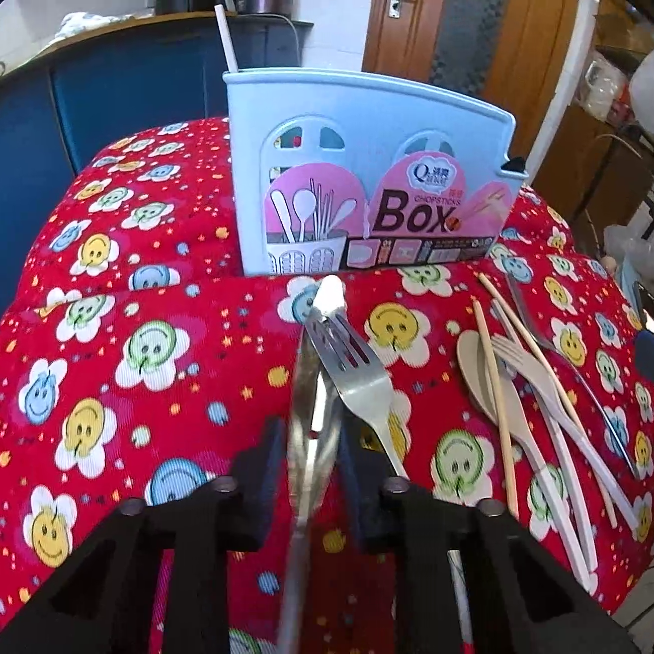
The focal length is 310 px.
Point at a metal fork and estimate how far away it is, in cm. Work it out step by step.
Location: (361, 380)
Opposite edges: (343, 402), (389, 377)
Size in pixels = √((389 - 343)² + (402 - 377)²) = 52 px
Physical size ≈ 2.0 cm
Depth = focal length · physical size / size in pixels = 310 · 2.0 / 52 = 11.9 cm
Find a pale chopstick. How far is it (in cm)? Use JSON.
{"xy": [506, 451], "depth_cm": 11.5}
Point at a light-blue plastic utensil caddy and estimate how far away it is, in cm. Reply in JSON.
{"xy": [384, 118], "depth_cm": 10.8}
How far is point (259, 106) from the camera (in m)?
0.098
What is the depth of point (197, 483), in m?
0.109
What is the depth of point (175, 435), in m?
0.118
